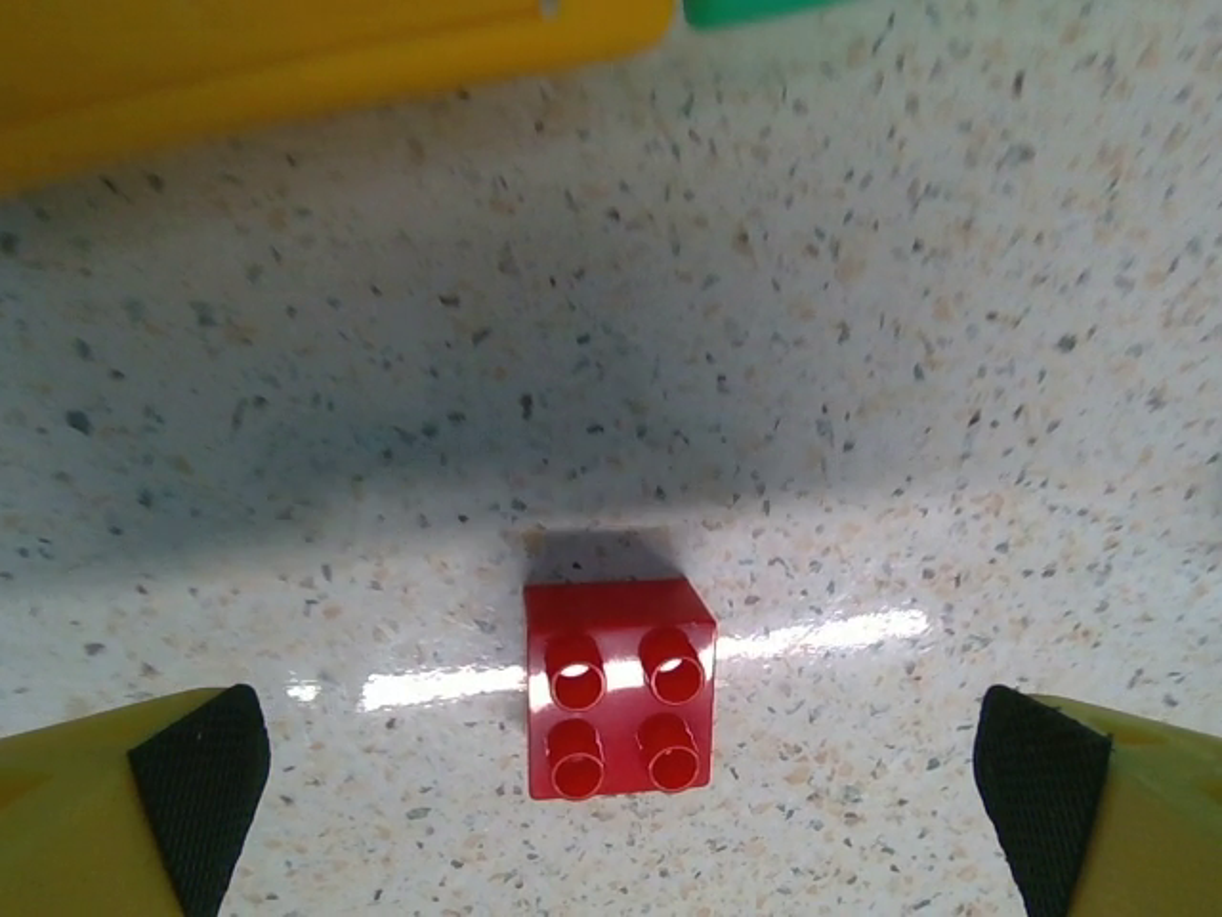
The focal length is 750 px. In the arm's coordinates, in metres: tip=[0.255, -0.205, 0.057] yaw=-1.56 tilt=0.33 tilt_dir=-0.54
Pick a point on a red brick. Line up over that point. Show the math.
Red brick: at (615, 686)
Where the gripper would land: (590, 633)
Error right in the image ≈ 0.004 m
Error up in the image ≈ -0.009 m
Image right, in the arm's axes = (cos(yaw), sin(yaw)) = (cos(-1.56), sin(-1.56)) = (0.011, -1.000)
Image up, in the arm's axes = (-sin(yaw), cos(yaw)) = (1.000, 0.011)
Move = error right * image right + error up * image up = 0.004 * (0.011, -1.000) + (-0.009) * (1.000, 0.011) = (-0.009, -0.004) m
Target = tip + move = (0.255, -0.205) + (-0.009, -0.004) = (0.246, -0.209) m
Distance to move = sqrt((-0.009)^2 + (-0.004)^2) = 0.010 m
Lined up to begin with (within 0.02 m)? 0.010 < 0.02, so yes
